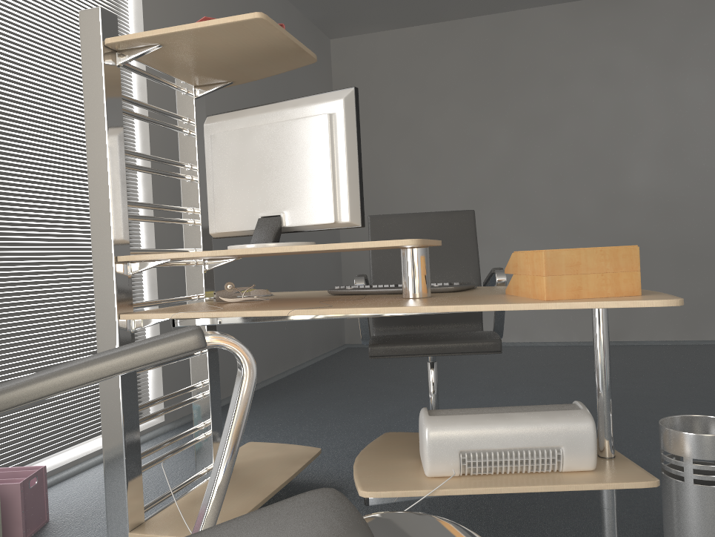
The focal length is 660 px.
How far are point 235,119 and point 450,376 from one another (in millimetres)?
3102

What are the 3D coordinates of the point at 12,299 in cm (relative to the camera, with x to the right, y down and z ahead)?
(-137, 12, 260)

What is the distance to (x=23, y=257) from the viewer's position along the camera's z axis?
267cm

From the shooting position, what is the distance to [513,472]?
1.66m

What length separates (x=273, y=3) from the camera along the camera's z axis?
5080 mm

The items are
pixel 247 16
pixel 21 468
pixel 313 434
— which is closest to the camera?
pixel 247 16

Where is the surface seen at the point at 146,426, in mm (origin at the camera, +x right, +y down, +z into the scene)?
(-1074, 804, 3334)

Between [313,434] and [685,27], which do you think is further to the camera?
[685,27]

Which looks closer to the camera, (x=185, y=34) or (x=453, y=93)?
(x=185, y=34)

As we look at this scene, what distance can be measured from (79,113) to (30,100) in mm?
297

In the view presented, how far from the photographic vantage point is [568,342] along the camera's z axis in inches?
228

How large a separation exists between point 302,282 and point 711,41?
390 cm

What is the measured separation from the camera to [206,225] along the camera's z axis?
2256mm

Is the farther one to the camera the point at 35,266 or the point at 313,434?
the point at 313,434

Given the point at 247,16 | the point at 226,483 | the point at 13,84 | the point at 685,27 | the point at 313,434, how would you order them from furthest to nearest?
1. the point at 685,27
2. the point at 313,434
3. the point at 13,84
4. the point at 247,16
5. the point at 226,483

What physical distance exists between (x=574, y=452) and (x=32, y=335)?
2.16 meters

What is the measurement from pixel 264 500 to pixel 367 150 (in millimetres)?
4696

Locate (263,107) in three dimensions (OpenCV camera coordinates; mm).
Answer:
(-271, -464, 1890)

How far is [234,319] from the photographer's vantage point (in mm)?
1746

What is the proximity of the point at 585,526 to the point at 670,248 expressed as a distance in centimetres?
416

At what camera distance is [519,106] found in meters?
5.88

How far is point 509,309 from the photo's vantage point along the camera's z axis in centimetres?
147

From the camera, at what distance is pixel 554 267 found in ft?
4.92
